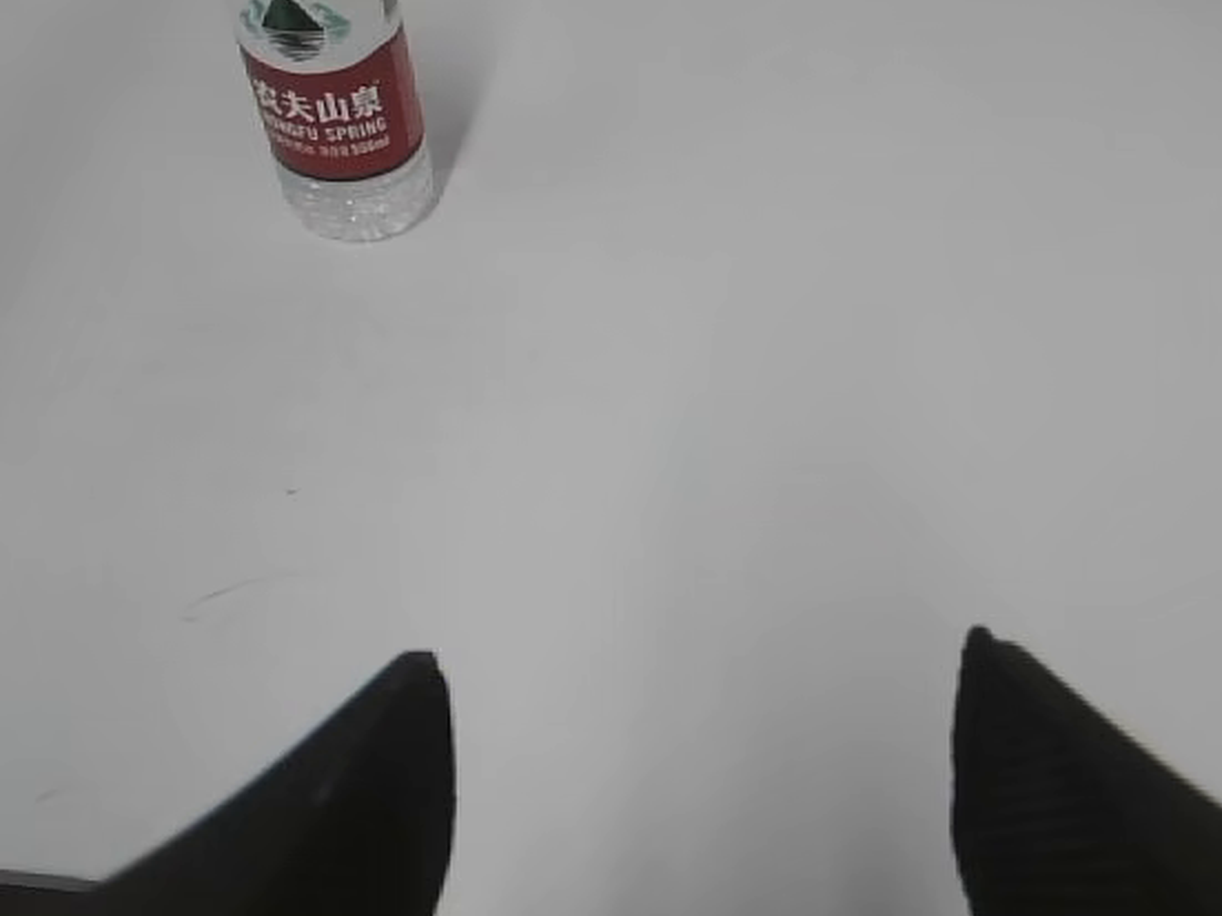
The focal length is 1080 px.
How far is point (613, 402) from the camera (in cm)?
43.6
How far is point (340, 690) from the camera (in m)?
0.36
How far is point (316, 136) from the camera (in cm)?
43.9
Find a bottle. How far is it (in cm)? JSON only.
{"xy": [329, 114], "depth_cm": 43.4}
